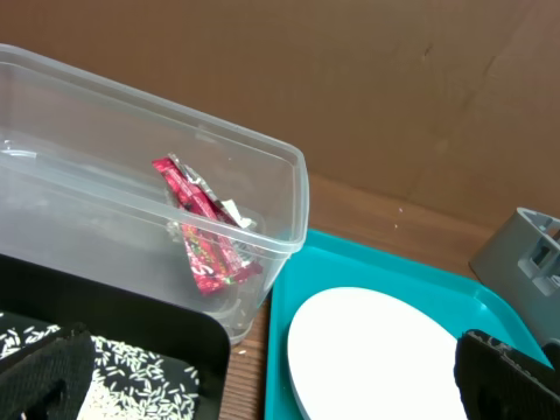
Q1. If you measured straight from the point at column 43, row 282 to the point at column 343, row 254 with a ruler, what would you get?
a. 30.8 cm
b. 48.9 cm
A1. a

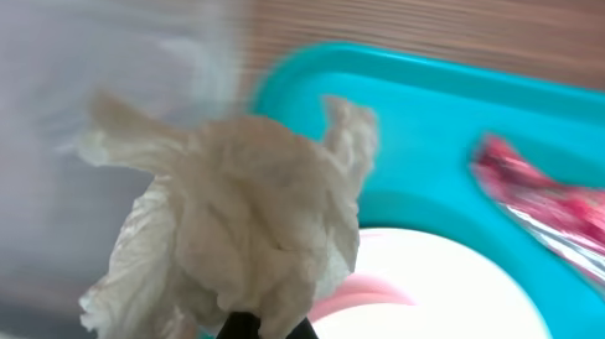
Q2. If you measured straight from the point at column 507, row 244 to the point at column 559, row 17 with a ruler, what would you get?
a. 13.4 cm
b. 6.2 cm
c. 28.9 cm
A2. a

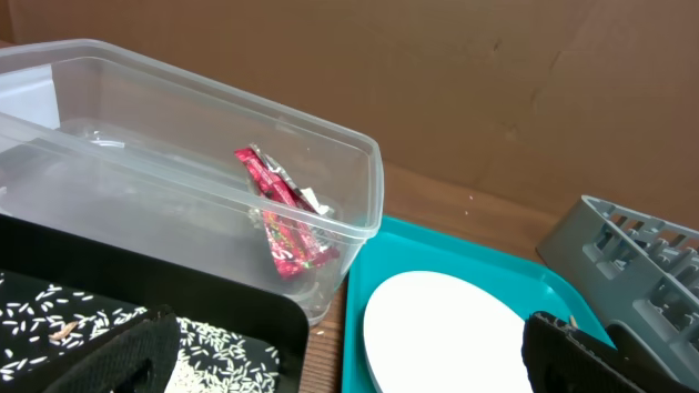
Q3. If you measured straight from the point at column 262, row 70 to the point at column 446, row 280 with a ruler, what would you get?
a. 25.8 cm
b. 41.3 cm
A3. b

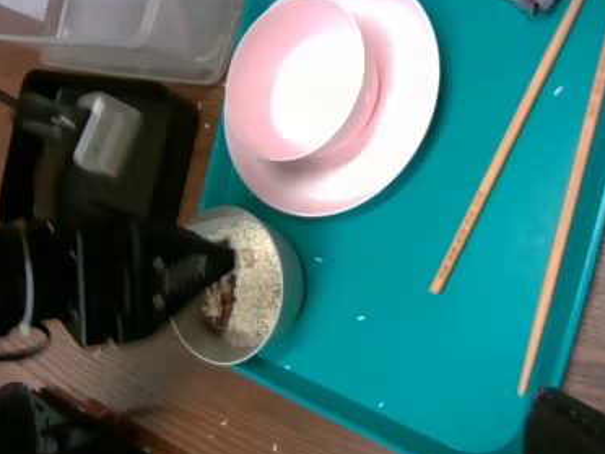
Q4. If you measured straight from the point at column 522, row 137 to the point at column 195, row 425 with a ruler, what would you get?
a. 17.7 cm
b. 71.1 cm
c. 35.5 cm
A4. c

